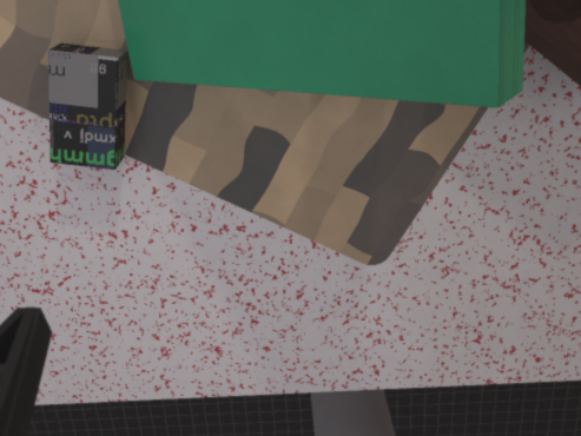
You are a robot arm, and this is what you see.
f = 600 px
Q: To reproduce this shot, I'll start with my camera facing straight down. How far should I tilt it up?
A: 26 deg
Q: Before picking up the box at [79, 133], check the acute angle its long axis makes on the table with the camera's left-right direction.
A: 82 deg
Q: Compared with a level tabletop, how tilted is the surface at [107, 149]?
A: 0 deg
